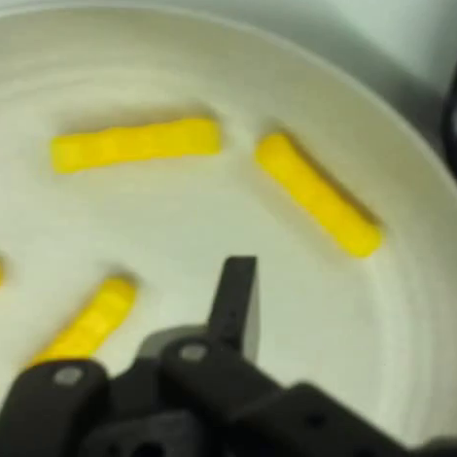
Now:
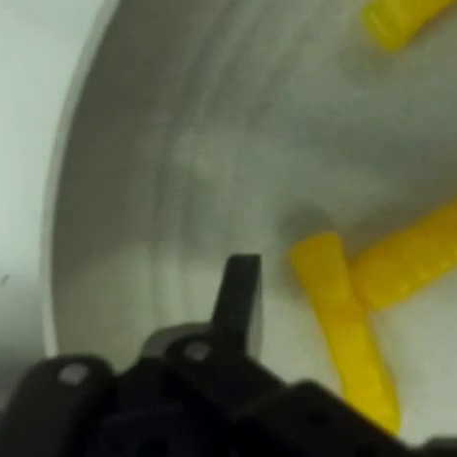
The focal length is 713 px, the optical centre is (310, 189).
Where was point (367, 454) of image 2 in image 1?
on the gripper
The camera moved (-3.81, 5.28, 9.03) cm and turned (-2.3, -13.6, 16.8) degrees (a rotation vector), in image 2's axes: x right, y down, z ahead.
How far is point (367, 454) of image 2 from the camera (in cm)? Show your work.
In image 1: it moves with the camera, so can't triangulate
Depth by eye ≈ 8.6 cm
